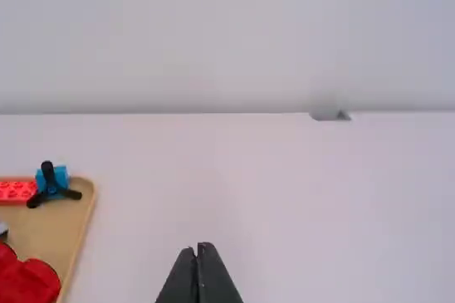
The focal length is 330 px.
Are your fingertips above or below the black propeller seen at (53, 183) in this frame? In the frame, the fingertips are below the black propeller seen at (53, 183).
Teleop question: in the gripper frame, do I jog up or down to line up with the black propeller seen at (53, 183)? Go down.
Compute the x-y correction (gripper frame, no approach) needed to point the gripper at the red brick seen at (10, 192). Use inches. Move the gripper 8.4 inches left and 5.4 inches down.
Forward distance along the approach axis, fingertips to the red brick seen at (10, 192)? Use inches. 9.3 inches or so.
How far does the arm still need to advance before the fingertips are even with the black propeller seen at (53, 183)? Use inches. Roughly 9.3 inches.
